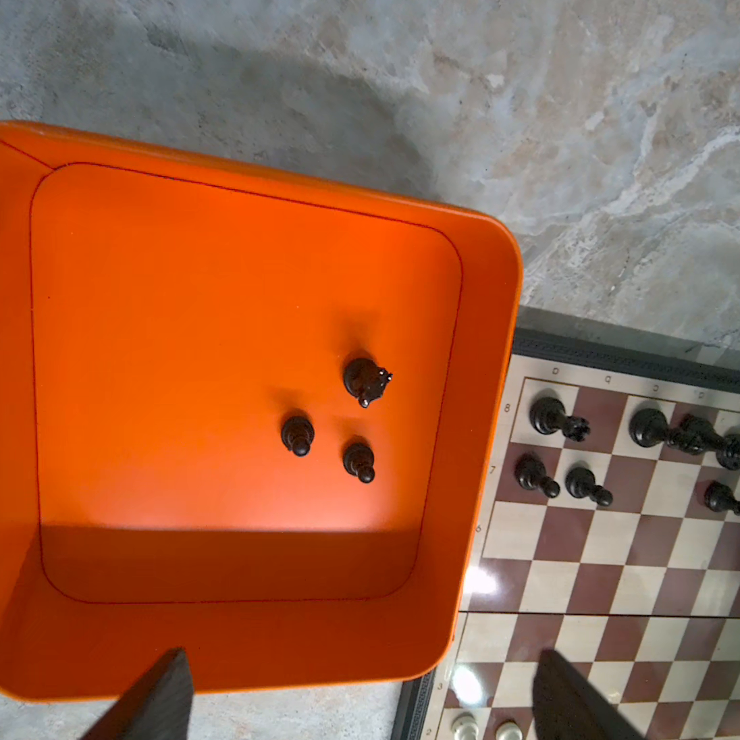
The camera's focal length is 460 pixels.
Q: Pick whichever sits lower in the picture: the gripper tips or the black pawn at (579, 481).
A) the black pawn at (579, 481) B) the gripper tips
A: B)
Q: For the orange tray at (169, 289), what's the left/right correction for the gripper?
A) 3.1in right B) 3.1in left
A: B)
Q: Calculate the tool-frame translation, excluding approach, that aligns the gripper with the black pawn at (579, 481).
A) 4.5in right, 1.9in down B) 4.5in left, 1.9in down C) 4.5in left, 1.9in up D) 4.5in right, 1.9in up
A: A)
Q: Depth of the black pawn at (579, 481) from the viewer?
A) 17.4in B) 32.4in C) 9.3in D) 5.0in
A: C)
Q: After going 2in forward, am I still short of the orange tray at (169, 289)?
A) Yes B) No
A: A)
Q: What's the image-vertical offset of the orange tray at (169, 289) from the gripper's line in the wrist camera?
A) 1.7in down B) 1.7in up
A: B)
